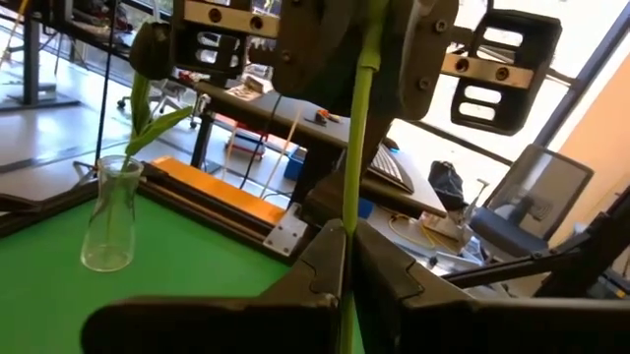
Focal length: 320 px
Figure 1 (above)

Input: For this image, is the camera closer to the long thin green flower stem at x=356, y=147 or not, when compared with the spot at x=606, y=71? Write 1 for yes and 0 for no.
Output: 1
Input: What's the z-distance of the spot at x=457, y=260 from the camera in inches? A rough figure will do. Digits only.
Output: 103
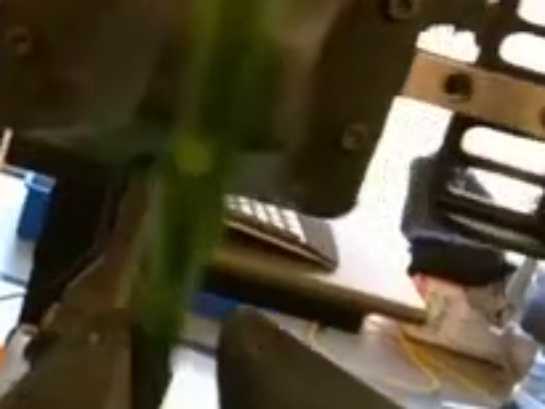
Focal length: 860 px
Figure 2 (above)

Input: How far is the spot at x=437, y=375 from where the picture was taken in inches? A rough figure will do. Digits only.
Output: 121
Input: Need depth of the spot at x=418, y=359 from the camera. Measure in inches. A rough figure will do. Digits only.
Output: 125
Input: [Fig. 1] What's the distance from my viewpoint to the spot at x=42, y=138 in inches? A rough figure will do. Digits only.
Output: 85
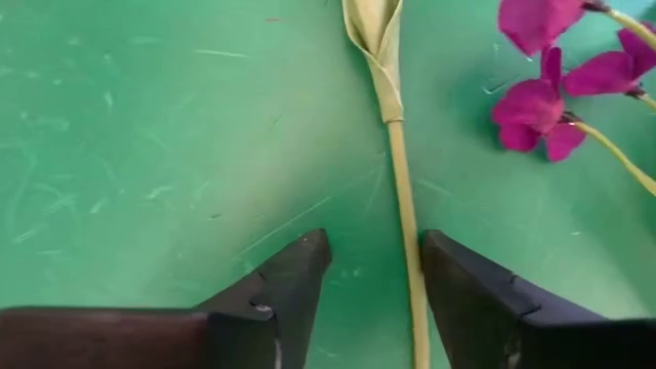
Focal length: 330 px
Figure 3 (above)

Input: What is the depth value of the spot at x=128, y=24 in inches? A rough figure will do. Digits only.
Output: 4
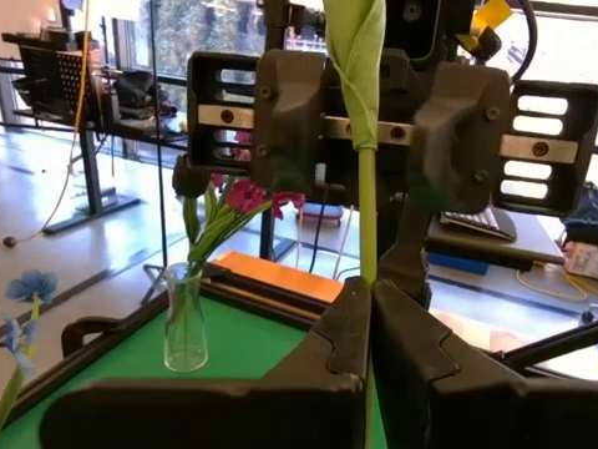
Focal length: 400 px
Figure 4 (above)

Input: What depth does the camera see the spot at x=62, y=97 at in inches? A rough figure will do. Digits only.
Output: 89
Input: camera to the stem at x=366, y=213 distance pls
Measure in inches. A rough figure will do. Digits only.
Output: 4
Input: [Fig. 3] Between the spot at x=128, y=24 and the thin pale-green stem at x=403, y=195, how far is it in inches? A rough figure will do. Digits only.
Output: 4
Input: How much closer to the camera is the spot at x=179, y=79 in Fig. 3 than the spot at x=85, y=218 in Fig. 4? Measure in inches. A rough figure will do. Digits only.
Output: 113
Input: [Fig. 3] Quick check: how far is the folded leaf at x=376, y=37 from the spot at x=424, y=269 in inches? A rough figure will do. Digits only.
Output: 3
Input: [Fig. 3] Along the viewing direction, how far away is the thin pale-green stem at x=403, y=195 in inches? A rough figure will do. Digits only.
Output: 4
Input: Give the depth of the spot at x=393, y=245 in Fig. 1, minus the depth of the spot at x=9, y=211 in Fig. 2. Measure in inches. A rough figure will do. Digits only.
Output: -119
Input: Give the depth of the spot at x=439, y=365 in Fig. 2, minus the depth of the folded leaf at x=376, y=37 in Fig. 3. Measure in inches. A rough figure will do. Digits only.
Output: 121
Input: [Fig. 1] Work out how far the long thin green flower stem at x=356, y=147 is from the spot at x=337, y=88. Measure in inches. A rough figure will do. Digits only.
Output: 2
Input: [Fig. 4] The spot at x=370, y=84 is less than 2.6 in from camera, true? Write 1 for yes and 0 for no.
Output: 0
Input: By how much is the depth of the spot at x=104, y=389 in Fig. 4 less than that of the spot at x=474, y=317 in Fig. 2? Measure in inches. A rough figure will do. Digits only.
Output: 128
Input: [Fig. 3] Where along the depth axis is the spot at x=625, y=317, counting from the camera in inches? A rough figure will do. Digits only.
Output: 4
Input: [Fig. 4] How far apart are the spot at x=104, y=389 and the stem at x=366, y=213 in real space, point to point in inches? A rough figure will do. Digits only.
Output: 3
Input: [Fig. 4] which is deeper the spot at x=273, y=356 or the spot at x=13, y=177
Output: spot at x=13, y=177
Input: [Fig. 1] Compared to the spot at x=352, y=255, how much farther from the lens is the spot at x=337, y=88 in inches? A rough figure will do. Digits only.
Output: 2
